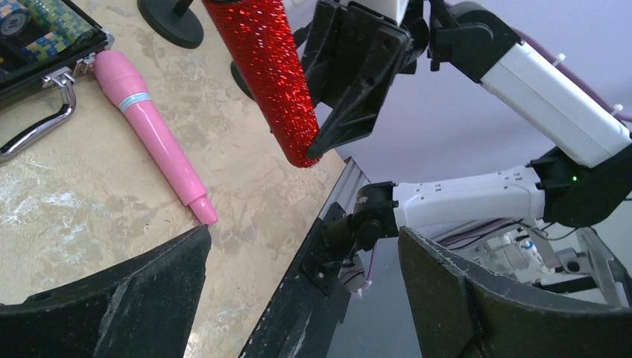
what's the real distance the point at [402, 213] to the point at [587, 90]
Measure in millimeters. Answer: Estimated: 256 millimeters.
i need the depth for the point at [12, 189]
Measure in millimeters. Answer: That's 273 millimeters.
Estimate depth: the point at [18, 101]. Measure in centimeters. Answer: The point at [18, 101] sits about 29.7 centimeters away.
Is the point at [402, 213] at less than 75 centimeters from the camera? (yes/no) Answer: Yes
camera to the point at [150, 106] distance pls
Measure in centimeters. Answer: Close to 37.8 centimeters.
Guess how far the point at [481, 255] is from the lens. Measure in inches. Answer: The camera is 36.9 inches from the point at [481, 255].
